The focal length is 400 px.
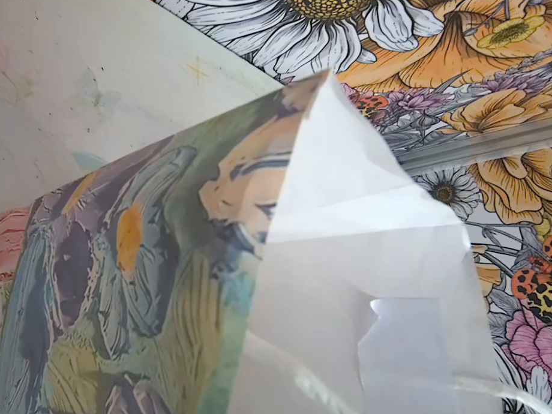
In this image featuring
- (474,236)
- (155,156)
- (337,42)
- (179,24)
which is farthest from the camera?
(474,236)

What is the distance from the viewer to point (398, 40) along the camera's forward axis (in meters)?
0.577

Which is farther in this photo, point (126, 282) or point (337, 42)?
point (337, 42)

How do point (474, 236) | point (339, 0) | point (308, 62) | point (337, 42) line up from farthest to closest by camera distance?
1. point (474, 236)
2. point (308, 62)
3. point (337, 42)
4. point (339, 0)

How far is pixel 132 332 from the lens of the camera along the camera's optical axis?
0.109 m

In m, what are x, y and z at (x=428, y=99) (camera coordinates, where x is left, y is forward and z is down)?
(-0.237, 0.745, -0.164)

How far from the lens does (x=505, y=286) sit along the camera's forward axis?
0.891 m

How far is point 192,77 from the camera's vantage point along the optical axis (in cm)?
45.6

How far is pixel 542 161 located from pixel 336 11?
1.899ft

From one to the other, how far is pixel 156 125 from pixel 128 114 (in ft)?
0.115

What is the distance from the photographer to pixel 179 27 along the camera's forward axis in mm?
450

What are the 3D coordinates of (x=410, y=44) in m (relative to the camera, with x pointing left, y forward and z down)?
(-0.166, 0.589, -0.199)

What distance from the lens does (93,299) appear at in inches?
5.20

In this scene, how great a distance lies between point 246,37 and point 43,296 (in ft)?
1.455

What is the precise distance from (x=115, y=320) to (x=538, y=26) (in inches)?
25.13

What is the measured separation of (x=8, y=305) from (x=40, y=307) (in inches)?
2.15

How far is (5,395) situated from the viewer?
16.1cm

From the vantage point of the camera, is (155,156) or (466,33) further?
(466,33)

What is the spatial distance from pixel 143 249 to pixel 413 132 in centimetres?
82.7

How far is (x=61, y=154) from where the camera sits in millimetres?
308

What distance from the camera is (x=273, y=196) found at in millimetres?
95

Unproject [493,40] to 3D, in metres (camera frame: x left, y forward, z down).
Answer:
(-0.268, 0.605, -0.200)

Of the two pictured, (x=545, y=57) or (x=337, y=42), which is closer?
(x=337, y=42)
